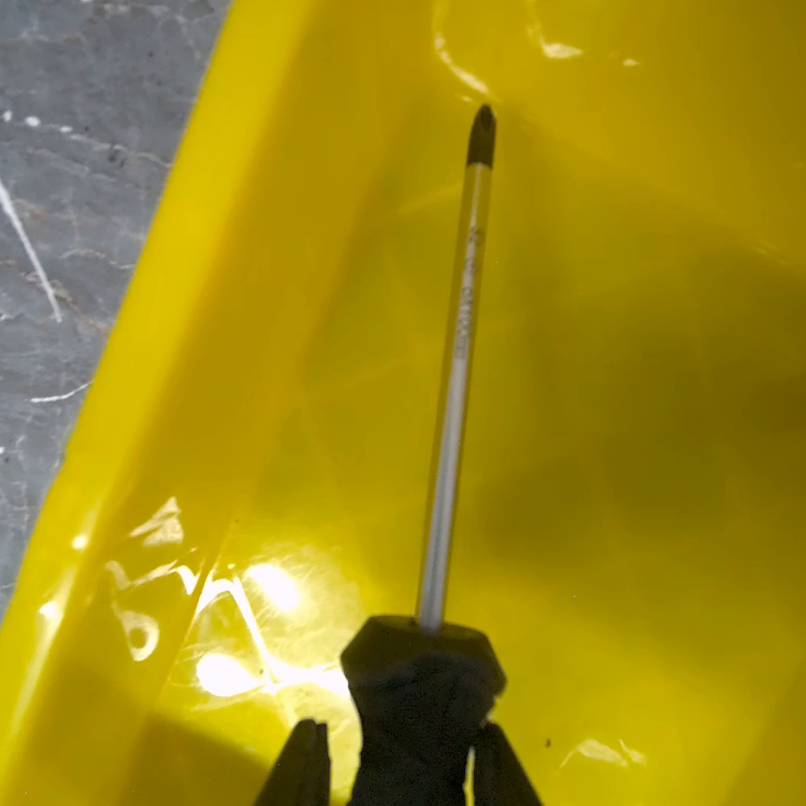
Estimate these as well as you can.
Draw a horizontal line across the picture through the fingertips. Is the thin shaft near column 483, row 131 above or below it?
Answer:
above
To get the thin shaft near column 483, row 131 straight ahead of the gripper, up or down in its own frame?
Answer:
up
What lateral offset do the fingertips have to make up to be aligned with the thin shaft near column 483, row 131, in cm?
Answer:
1.4 cm right
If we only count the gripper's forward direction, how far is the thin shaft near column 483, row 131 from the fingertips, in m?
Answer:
0.063 m
